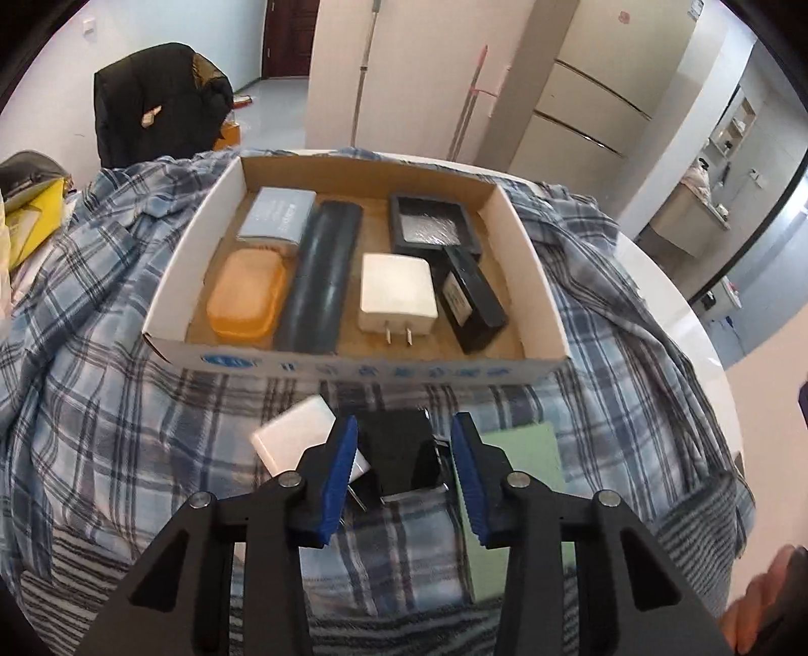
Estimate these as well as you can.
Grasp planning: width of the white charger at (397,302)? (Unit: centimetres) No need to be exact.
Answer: 5cm
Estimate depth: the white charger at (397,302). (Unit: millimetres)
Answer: 182mm
